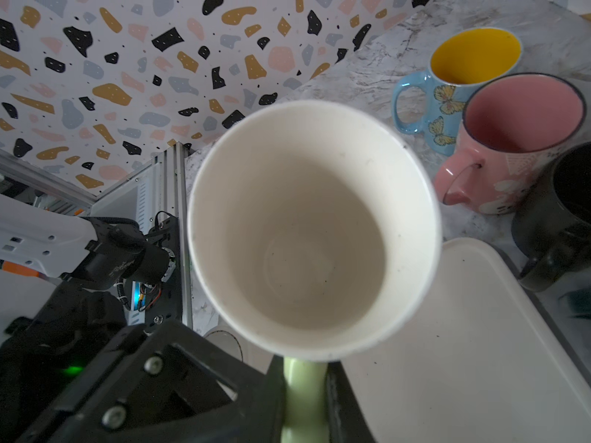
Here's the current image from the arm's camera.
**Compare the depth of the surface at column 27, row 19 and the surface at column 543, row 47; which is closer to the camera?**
The surface at column 543, row 47.

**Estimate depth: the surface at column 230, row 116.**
25 in.

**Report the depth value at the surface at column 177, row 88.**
22 in.

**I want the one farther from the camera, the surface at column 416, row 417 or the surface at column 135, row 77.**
The surface at column 135, row 77.

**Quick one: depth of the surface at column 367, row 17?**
21 in.

